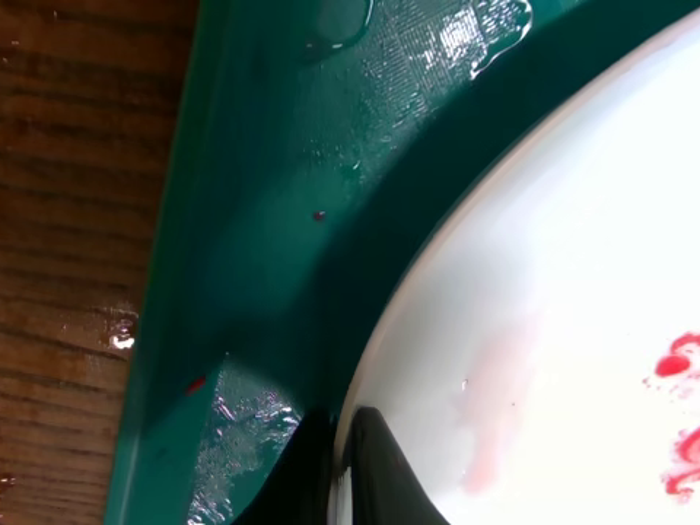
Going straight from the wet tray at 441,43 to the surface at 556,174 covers 2.9 centimeters.
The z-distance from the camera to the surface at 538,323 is 9.2 centimeters.
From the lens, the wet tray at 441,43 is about 7.4 centimeters away.
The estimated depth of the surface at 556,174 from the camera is 8.1 centimeters.
